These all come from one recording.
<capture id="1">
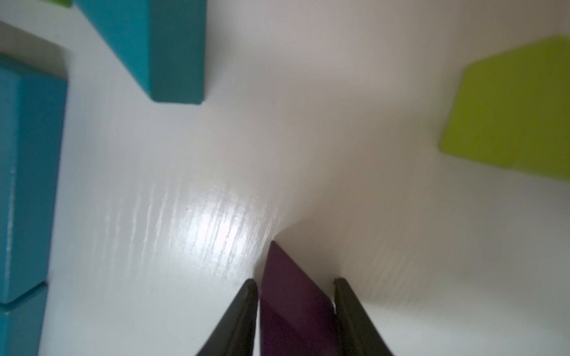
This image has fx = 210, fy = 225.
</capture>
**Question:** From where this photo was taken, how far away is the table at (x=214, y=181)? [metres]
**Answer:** About 0.091 m.

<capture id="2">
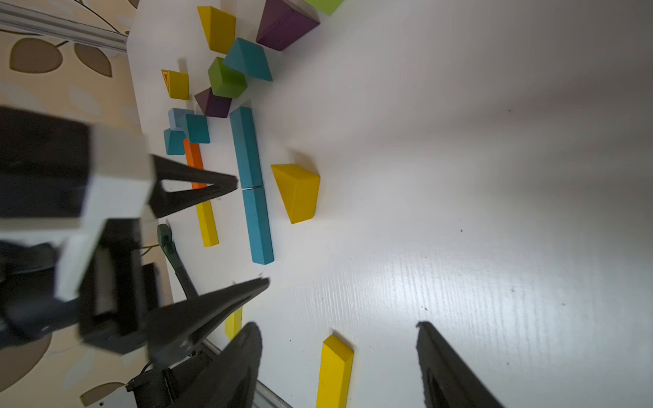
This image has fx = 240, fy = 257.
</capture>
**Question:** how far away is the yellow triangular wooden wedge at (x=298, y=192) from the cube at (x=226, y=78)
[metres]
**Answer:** About 0.162 m.

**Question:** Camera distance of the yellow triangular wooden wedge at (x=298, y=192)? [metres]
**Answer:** About 0.220 m.

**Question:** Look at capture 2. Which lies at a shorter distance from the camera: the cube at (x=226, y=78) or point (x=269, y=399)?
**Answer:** The cube at (x=226, y=78).

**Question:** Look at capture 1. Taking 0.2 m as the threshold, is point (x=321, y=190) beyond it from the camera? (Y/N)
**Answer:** N.

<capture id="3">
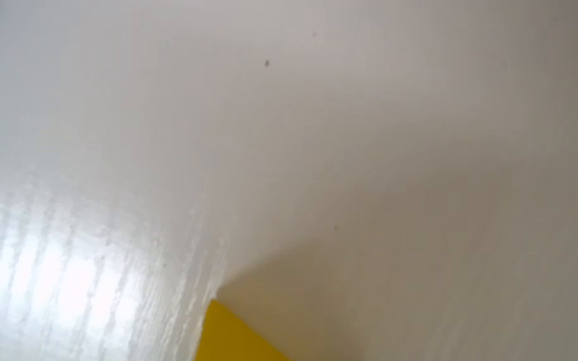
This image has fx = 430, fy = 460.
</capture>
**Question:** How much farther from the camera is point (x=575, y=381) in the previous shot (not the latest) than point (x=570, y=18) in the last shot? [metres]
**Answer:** 0.039 m.

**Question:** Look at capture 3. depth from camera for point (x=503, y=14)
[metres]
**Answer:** About 0.087 m.

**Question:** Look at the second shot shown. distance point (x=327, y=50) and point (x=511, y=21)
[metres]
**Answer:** About 0.127 m.

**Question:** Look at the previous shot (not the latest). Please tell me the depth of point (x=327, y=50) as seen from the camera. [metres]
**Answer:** About 0.199 m.

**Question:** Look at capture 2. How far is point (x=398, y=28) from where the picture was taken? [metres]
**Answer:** About 0.159 m.

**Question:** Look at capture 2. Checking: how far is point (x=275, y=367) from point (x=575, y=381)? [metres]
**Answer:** About 0.320 m.

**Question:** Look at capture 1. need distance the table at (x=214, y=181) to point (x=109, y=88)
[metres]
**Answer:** About 0.050 m.

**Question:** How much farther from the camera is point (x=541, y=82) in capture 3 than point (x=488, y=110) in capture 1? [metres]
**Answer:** 0.027 m.

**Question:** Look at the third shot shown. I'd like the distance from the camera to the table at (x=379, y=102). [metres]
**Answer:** About 0.089 m.

